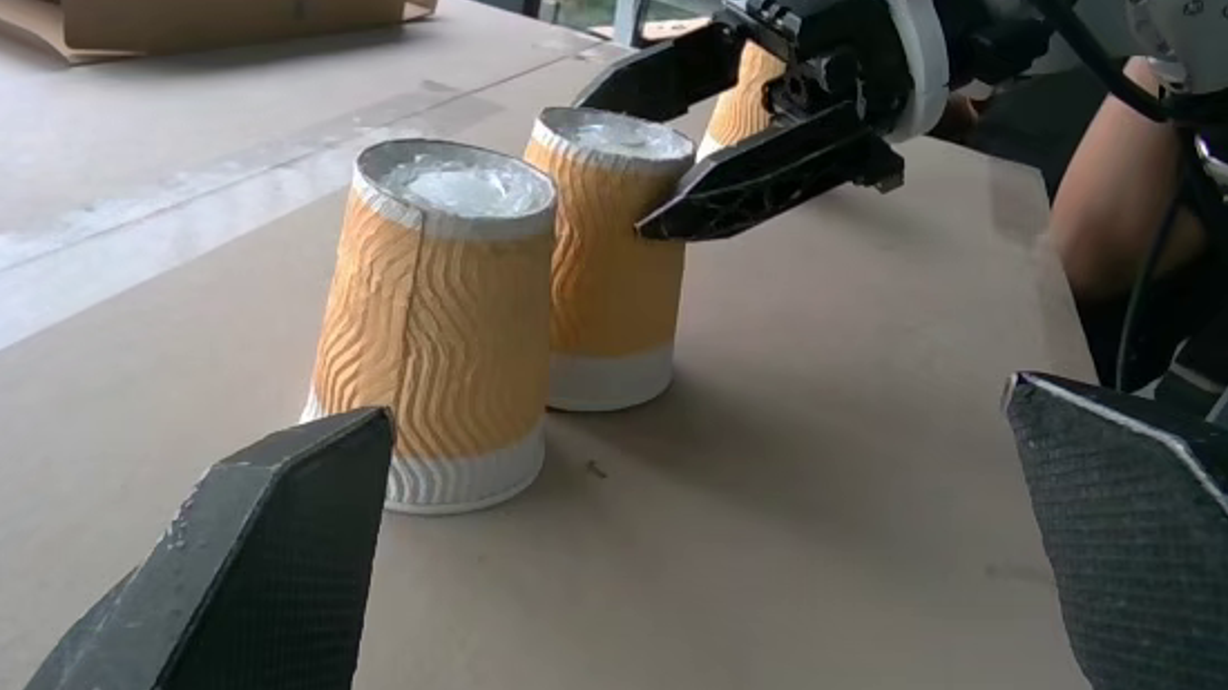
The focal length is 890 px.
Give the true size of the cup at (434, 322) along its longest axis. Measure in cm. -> about 9.7 cm
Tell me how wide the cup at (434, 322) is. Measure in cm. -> about 5.6 cm
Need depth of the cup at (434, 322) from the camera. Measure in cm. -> about 20.8 cm
